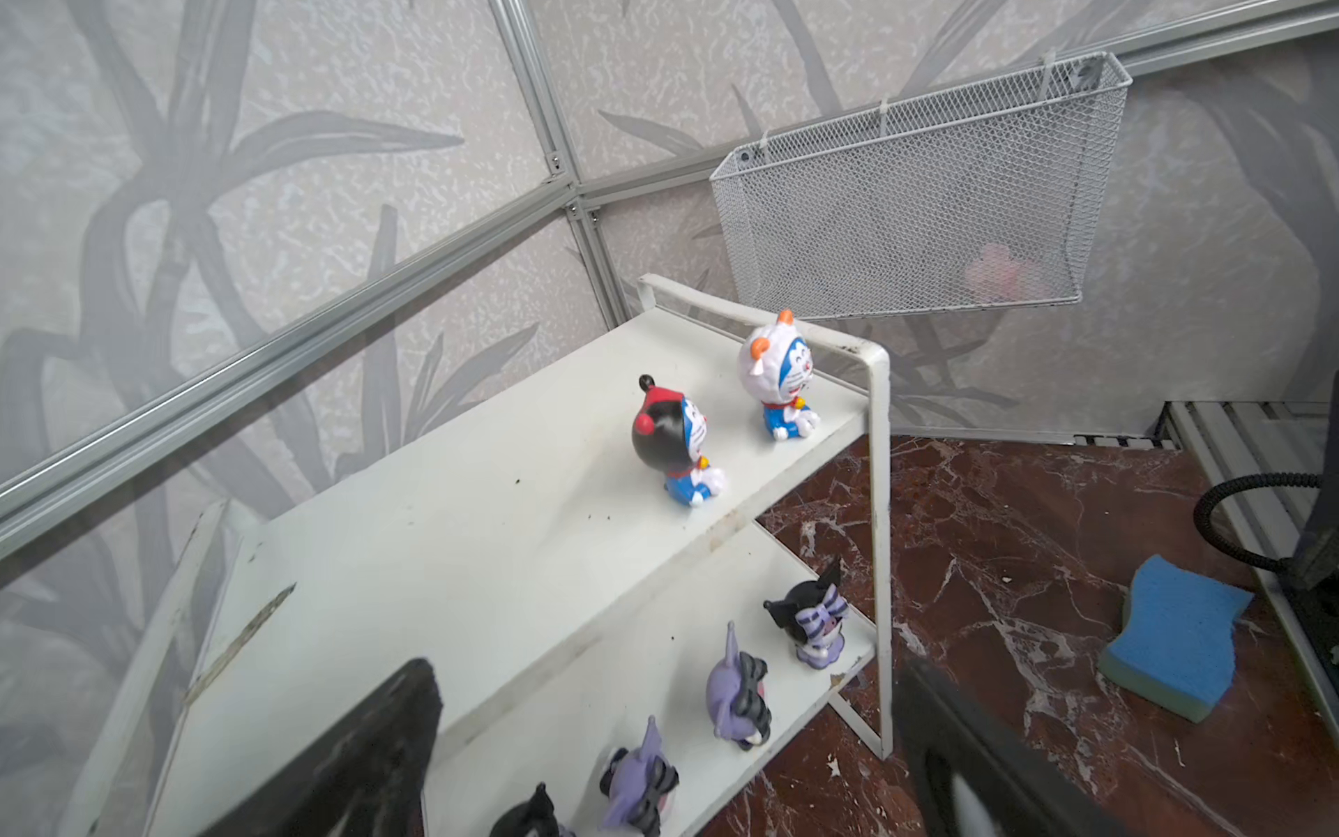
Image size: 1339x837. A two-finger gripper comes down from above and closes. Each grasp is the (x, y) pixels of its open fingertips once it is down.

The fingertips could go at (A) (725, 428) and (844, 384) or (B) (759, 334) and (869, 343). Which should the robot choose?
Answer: A

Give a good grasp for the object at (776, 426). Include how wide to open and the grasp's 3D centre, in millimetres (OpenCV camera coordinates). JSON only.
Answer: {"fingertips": [[728, 387], [847, 412]], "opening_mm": 56, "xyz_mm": [48, -7, 198]}

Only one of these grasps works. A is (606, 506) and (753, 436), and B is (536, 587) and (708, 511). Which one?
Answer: A

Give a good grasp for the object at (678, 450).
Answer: [[623, 494], [740, 449]]

